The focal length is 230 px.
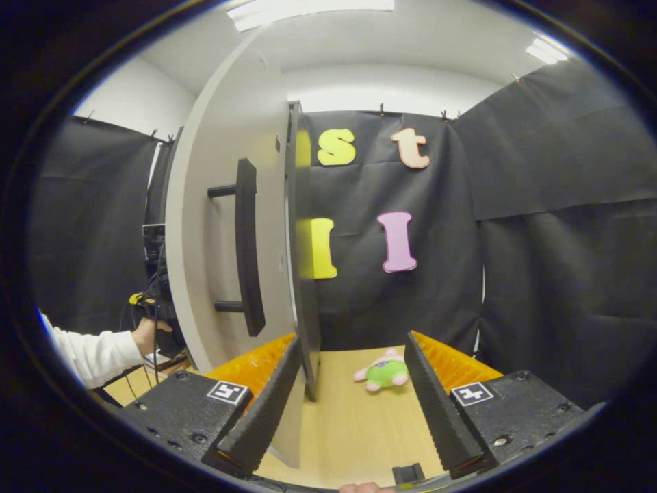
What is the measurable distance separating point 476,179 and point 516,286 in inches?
23.67

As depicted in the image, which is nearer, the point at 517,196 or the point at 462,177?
the point at 517,196

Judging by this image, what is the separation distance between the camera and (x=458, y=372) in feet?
0.243

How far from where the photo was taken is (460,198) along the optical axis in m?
0.890

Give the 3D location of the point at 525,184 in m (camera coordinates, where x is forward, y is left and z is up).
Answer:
(0.557, -0.753, 0.287)

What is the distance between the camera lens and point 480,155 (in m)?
0.771

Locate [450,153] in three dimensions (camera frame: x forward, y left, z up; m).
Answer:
(0.896, -0.606, 0.552)

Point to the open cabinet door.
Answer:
(222, 226)

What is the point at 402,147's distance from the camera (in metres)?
0.938

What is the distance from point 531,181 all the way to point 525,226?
215 mm

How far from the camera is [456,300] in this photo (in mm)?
903

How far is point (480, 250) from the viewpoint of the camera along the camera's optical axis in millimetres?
872

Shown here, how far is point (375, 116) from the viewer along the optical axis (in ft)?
3.116

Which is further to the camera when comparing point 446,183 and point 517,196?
point 446,183

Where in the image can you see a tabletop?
(352, 425)

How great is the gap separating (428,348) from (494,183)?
0.991 meters

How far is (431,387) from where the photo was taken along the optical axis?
0.071 meters

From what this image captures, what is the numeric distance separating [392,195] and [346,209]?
0.743ft

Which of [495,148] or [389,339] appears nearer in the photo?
[495,148]
